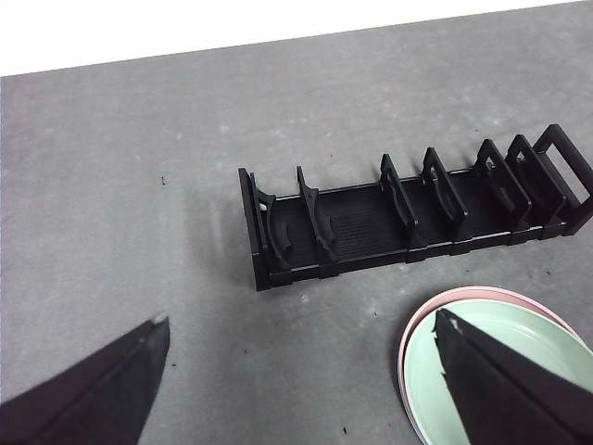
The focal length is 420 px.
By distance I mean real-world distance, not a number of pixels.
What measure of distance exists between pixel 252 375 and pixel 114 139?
396 mm

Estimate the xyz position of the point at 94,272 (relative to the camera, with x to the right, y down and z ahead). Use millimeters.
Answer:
(-240, 57, 487)

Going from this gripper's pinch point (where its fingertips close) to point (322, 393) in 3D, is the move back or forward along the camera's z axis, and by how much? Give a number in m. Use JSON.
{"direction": "forward", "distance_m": 0.296}

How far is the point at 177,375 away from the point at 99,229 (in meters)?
0.214

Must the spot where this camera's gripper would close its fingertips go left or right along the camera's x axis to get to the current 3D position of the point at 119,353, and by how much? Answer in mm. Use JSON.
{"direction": "left", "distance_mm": 43}

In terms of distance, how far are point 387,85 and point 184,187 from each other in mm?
368

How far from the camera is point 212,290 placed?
0.478 m

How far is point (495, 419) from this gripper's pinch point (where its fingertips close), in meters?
0.053

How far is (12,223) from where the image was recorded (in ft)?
1.715

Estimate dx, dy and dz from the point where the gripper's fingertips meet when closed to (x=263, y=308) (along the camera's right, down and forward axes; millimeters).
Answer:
(-45, 65, 344)

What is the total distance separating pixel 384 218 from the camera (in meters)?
0.526

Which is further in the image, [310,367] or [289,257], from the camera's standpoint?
[289,257]

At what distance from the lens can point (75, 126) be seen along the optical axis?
2.035ft

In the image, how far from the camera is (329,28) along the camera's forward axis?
2.535 ft

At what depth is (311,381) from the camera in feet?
1.394

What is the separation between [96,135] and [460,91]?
0.564 meters

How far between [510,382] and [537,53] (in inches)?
32.74

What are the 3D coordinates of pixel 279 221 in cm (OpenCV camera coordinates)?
(-3.0, -0.2, 51.7)

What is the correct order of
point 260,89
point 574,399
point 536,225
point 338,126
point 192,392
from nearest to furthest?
point 574,399 < point 192,392 < point 536,225 < point 338,126 < point 260,89

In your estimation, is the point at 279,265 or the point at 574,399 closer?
the point at 574,399

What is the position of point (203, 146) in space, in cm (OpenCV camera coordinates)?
(-14.4, -11.1, 60.5)

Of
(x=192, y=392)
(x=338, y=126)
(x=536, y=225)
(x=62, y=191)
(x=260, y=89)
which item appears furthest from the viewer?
(x=260, y=89)

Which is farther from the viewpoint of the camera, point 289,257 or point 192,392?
point 289,257

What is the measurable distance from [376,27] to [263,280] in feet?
1.851

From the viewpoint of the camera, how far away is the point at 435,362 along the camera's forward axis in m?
0.433

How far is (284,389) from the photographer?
1.376ft

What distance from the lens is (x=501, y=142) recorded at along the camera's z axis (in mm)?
622
